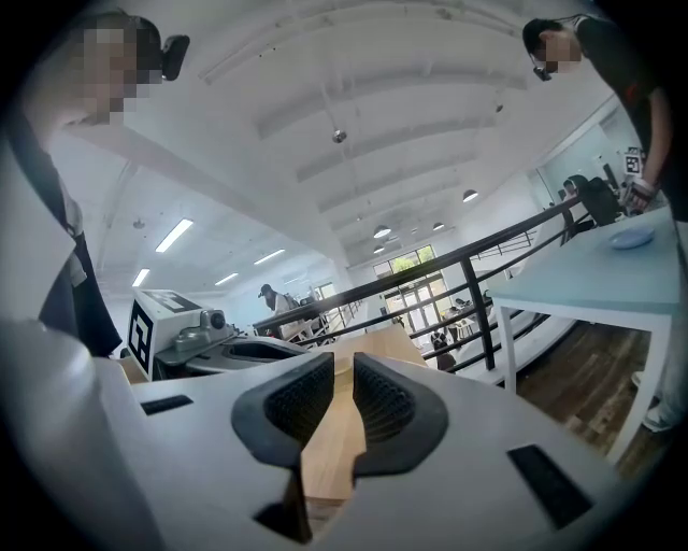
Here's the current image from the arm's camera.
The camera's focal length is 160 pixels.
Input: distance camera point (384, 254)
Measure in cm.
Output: About 748.8 cm.
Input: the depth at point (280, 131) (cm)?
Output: About 209.1 cm.
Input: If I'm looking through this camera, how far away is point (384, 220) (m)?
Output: About 6.518 m.
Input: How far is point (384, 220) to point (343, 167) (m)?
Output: About 3.550 m.
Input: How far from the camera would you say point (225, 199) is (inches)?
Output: About 49.1 in.
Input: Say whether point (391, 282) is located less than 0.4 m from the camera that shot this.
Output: No.
